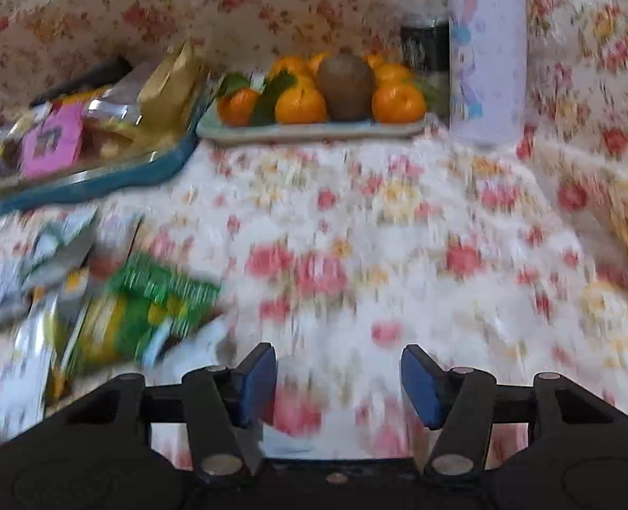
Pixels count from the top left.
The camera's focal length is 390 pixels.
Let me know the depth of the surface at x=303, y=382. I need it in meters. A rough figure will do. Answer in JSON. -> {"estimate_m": 0.17}
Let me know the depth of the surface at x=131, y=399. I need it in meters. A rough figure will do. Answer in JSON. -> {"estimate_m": 0.08}
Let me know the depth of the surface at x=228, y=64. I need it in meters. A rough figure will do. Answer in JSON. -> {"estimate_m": 0.40}
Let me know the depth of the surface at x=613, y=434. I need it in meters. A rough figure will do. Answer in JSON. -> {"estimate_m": 0.05}
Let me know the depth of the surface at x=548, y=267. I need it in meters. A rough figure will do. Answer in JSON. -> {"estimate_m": 0.19}
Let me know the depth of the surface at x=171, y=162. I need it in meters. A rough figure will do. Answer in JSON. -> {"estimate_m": 0.28}
